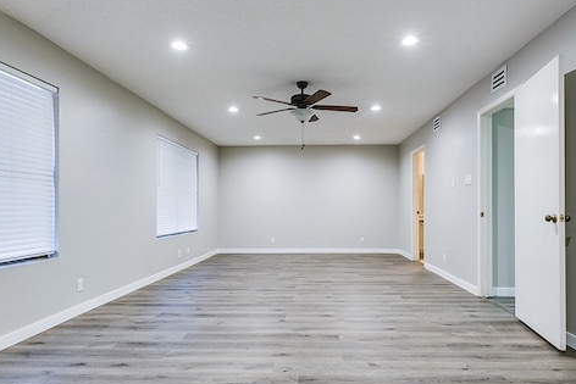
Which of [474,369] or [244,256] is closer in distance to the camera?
[474,369]

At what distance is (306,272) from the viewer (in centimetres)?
565

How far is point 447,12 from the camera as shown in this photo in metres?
2.58

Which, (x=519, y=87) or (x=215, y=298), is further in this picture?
(x=215, y=298)

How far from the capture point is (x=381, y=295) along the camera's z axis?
13.3 ft

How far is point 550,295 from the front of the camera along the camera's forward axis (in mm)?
2459

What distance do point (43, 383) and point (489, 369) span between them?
2.75 metres

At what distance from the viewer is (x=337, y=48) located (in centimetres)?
320

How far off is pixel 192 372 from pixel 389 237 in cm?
653

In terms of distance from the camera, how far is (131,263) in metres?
4.46

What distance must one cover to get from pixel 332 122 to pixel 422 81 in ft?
6.73

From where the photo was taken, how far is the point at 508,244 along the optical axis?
12.8 ft

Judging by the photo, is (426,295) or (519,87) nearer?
(519,87)

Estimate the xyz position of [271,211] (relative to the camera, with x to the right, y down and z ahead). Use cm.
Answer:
(-37, 47, 821)

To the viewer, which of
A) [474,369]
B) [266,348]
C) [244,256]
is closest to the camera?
[474,369]

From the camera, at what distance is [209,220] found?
25.1ft

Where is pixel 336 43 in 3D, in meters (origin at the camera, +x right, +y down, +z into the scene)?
(0.43, -1.32, 3.10)

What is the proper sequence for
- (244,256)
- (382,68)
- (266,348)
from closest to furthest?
1. (266,348)
2. (382,68)
3. (244,256)

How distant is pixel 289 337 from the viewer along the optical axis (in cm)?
277

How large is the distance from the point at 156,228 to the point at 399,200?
5274 millimetres

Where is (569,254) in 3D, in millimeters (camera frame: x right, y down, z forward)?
(2117, 468, 2486)

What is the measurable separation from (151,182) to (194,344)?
3015 mm

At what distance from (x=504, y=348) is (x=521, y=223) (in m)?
1.09
